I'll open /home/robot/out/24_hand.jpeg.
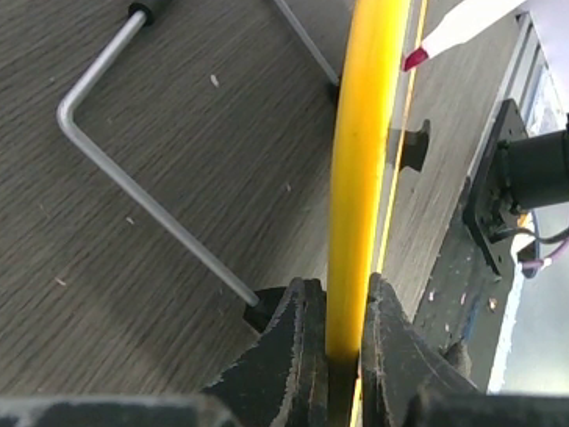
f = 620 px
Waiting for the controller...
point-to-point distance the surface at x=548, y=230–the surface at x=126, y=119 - 20 inches
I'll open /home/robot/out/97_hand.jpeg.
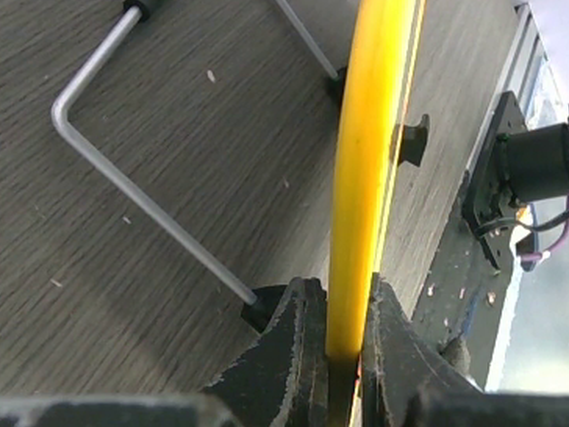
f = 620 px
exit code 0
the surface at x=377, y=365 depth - 4 inches
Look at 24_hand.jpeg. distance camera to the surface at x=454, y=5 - 21 inches
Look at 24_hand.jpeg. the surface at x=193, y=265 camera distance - 10 inches
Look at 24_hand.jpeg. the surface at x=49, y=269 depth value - 8 inches
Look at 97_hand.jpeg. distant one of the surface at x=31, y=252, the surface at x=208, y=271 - the surface at x=208, y=271
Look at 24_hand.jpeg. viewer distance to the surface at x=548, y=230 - 24 inches
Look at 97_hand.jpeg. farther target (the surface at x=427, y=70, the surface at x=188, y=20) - the surface at x=427, y=70
